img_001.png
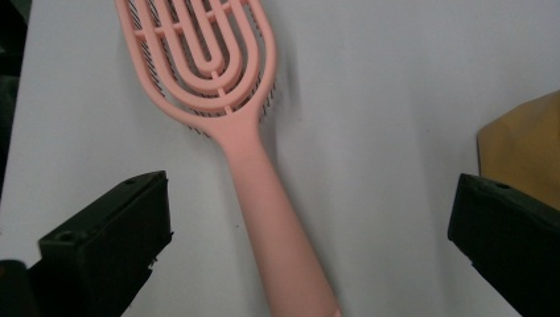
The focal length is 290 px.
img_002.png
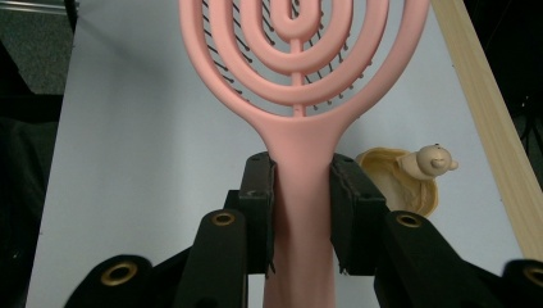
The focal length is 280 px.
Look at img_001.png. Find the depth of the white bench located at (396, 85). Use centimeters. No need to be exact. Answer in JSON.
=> {"estimate_cm": 18}
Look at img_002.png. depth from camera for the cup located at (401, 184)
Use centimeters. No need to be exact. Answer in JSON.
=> {"estimate_cm": 28}
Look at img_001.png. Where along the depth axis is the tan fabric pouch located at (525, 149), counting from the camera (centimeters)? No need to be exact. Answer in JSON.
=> {"estimate_cm": 13}
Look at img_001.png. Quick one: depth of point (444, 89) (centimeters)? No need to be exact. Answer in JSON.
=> {"estimate_cm": 18}
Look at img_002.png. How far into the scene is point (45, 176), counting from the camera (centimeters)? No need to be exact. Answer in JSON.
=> {"estimate_cm": 35}
